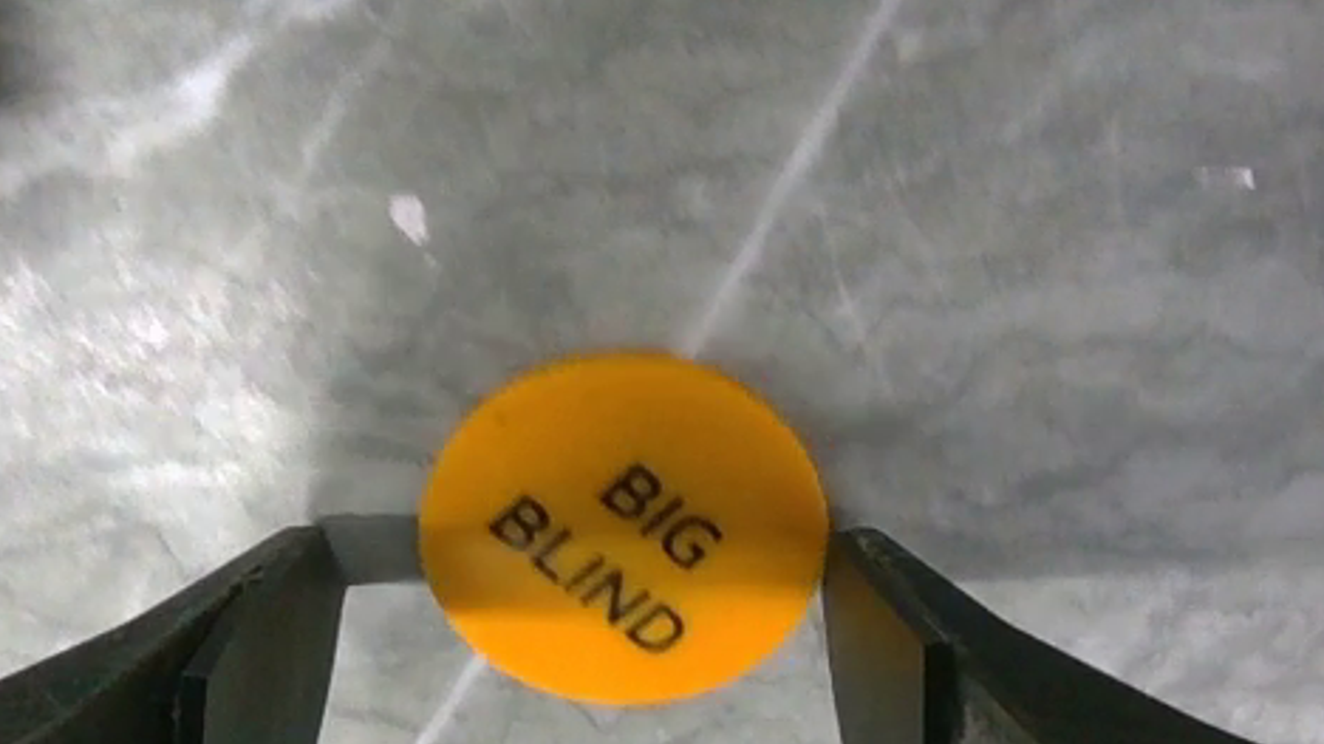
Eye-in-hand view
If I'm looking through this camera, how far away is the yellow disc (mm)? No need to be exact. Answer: 144
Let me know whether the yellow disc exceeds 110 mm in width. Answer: no
